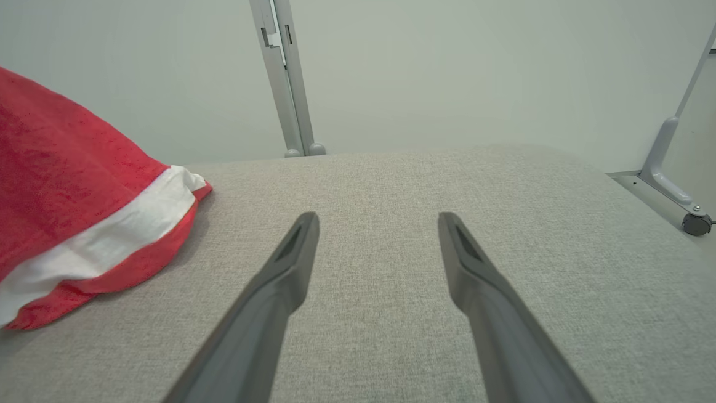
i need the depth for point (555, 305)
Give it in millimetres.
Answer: 189 mm
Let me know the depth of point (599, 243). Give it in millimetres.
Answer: 229 mm
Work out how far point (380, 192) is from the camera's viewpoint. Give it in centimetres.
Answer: 30.9 cm
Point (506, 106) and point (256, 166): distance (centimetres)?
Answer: 57.6 cm
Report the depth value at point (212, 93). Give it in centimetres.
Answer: 63.6 cm
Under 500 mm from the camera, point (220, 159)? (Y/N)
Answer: N
